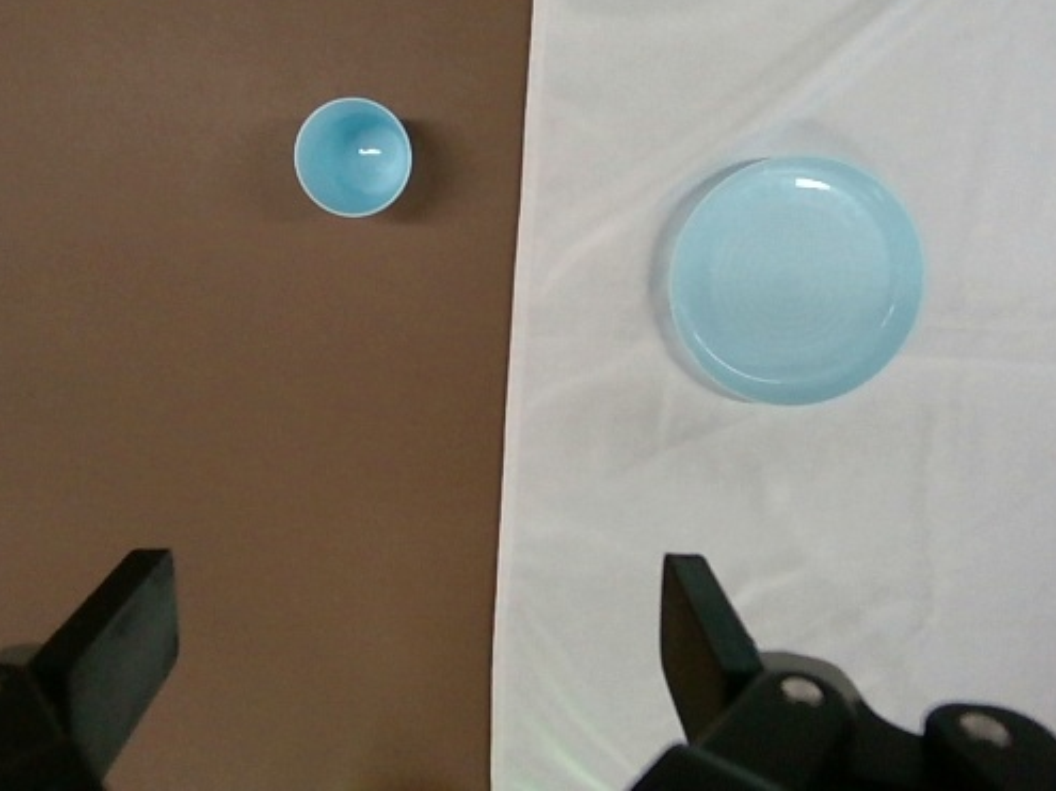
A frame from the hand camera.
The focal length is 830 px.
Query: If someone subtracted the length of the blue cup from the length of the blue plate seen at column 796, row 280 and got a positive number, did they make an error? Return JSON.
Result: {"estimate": "no"}
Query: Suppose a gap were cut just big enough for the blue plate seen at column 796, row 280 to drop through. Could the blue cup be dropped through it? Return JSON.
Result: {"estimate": "yes"}
